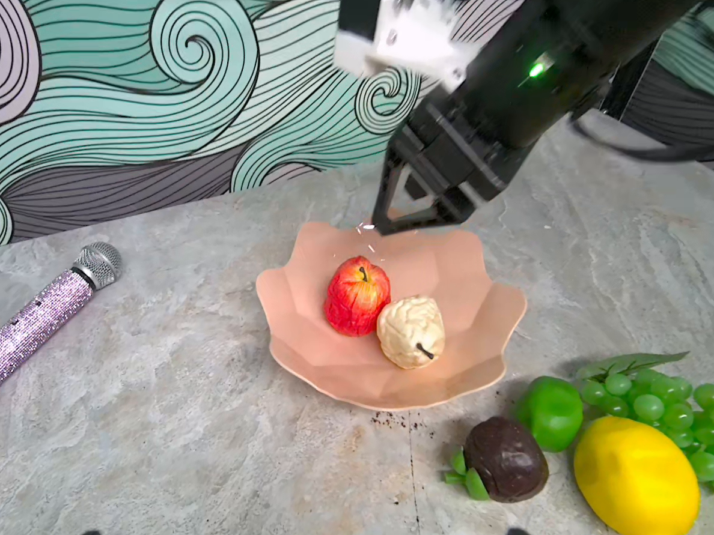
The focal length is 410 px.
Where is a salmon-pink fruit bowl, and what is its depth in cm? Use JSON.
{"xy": [432, 265], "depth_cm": 46.0}
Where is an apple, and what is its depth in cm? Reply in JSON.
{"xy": [360, 285], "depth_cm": 39.0}
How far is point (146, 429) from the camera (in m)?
0.386
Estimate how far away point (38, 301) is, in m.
0.445
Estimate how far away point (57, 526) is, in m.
0.333
